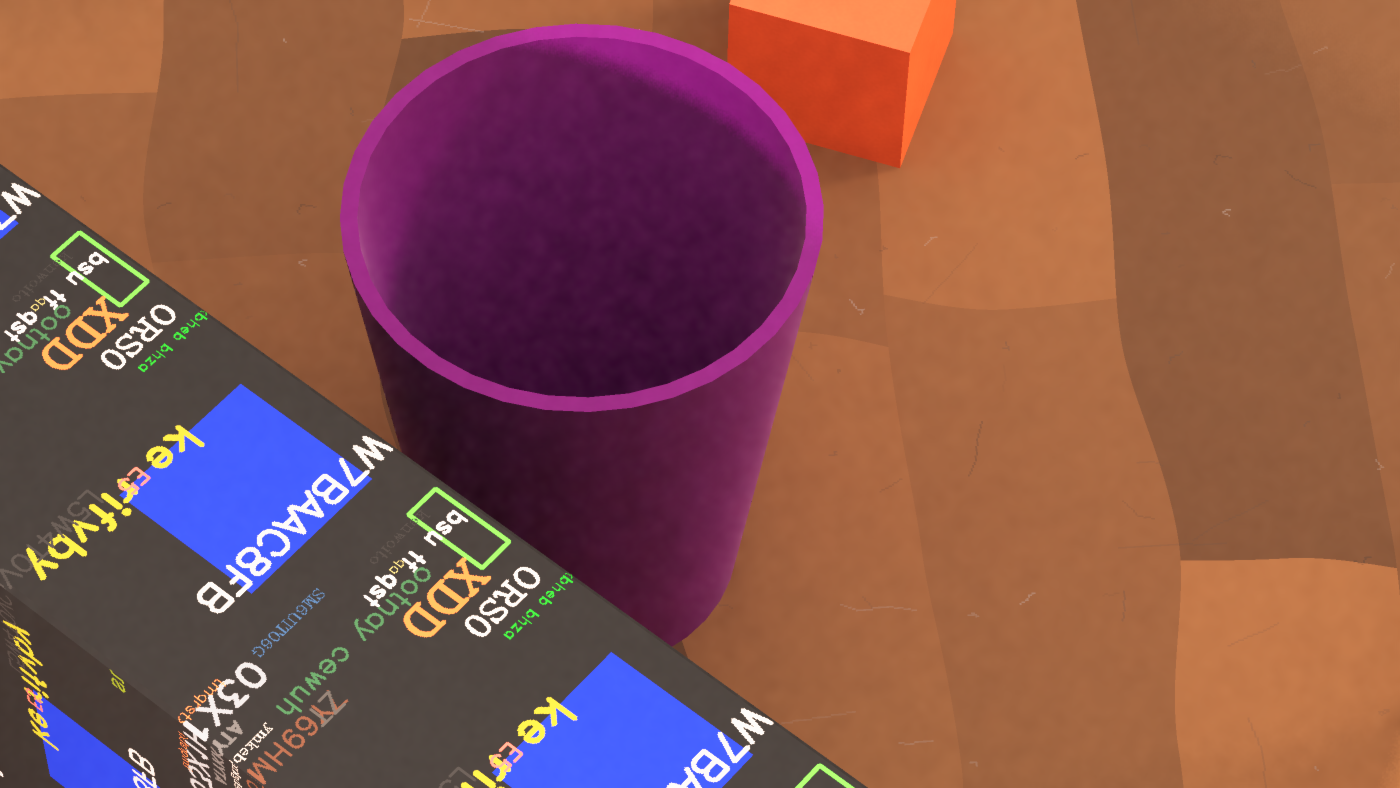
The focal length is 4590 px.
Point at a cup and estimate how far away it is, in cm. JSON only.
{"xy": [589, 284], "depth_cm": 86.9}
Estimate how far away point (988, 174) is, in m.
0.937
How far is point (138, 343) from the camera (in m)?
0.692
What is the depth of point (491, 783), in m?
0.650
